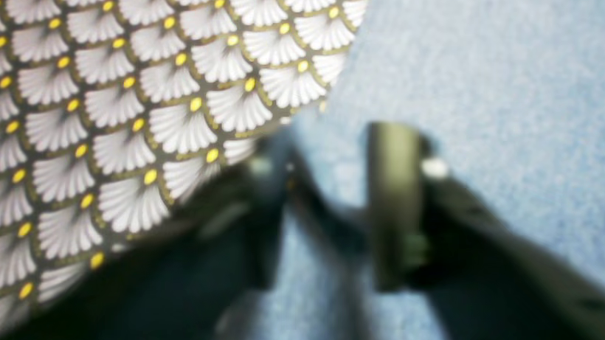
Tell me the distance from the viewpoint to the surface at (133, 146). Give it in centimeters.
19.1 centimetres
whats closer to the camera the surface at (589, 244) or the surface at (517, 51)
the surface at (589, 244)
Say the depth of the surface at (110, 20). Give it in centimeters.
22.3 centimetres
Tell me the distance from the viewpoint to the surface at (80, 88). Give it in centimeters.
20.8 centimetres
